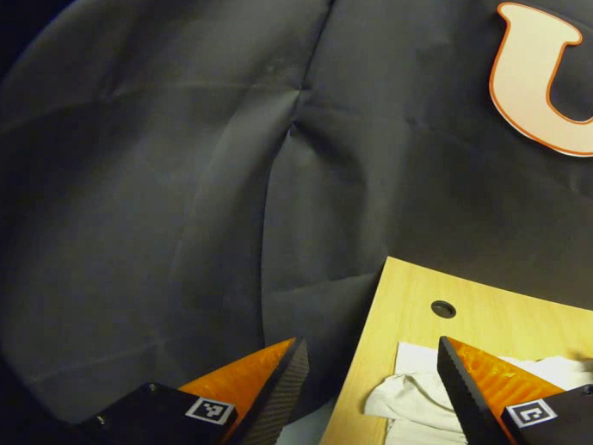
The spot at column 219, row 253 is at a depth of 43 cm.
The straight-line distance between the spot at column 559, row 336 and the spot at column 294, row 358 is 66 cm.
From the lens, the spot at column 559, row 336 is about 36 cm away.
